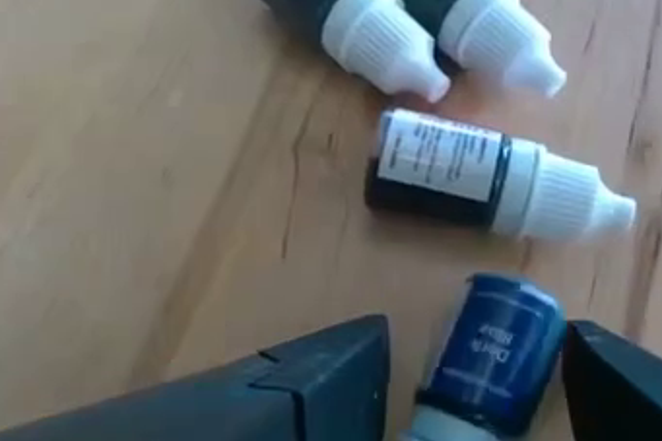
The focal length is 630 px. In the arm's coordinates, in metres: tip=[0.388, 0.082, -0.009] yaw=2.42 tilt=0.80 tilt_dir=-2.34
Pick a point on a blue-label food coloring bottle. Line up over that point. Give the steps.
Blue-label food coloring bottle: pixel (494, 352)
Spot straight below the gripper: (483, 340)
Offset right in the image ≈ -0.001 m
Offset up in the image ≈ -0.005 m
Image right, in the arm's axes = (cos(yaw), sin(yaw)) = (cos(2.42), sin(2.42)) = (-0.751, 0.661)
Image up, in the arm's axes = (-sin(yaw), cos(yaw)) = (-0.661, -0.751)
Move = offset right × image right + offset up × image up = -0.001 × (-0.751, 0.661) + (-0.005) × (-0.661, -0.751) = (0.004, 0.003) m
Goal = tip + move = (0.388, 0.082) + (0.004, 0.003) = (0.392, 0.085) m
Length of the move = √(0.004² + 0.003²) = 0.005 m
Lined up already (within 0.02 m)? 0.005 < 0.02, so yes
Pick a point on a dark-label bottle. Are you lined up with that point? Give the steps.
Dark-label bottle: pixel (470, 171)
Spot straight below the gripper: (483, 340)
Offset right in the image ≈ -0.003 m
Offset up in the image ≈ 0.025 m
Image right, in the arm's axes = (cos(yaw), sin(yaw)) = (cos(2.42), sin(2.42)) = (-0.751, 0.661)
Image up, in the arm's axes = (-sin(yaw), cos(yaw)) = (-0.661, -0.751)
Move = offset right × image right + offset up × image up = -0.003 × (-0.751, 0.661) + 0.025 × (-0.661, -0.751) = (-0.014, -0.021) m
Goal = tip + move = (0.388, 0.082) + (-0.014, -0.021) = (0.374, 0.061) m
Length of the move = √((-0.014)² + (-0.021)²) = 0.025 m
Lined up (within 0.02 m)? 0.025 ≥ 0.02, so no
